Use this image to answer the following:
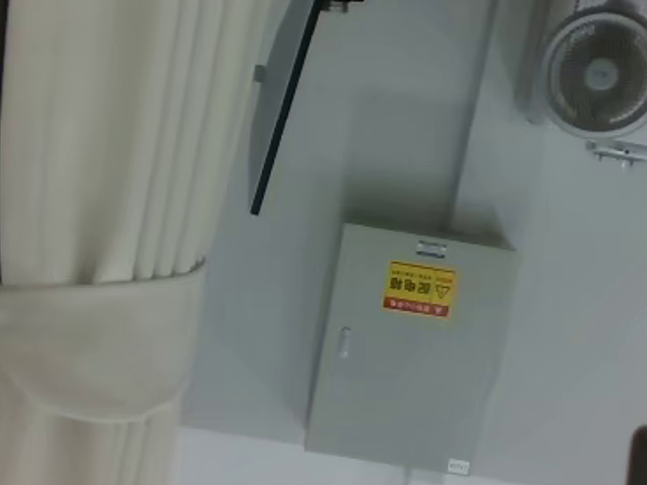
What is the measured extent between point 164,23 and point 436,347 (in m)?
2.579

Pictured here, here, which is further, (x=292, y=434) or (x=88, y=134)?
(x=292, y=434)

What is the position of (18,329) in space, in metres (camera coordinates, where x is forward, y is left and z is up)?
(0.785, 0.222, -0.063)

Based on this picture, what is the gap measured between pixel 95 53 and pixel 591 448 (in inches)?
111.02

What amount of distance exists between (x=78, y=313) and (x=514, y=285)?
2506 mm

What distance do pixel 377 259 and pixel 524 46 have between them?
2.461 feet

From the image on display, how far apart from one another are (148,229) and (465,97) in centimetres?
241.5

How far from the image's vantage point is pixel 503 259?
124.09 inches

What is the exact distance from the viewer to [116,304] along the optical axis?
0.789m

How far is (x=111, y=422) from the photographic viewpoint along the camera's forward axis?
806 millimetres

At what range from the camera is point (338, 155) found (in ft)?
10.341

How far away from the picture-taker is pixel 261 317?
3.260 m

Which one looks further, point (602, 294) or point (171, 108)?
point (602, 294)

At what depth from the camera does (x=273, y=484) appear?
335.6 centimetres

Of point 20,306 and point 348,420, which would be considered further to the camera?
point 348,420

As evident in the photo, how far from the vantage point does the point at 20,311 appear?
0.782 meters

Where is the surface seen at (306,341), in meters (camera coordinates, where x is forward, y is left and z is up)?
(3.266, 0.051, -0.303)

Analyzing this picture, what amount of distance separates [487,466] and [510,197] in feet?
2.736

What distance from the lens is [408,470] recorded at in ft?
10.893

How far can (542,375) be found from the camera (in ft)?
10.600

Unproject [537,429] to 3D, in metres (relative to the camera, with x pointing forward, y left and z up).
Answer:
(3.263, -0.647, -0.567)
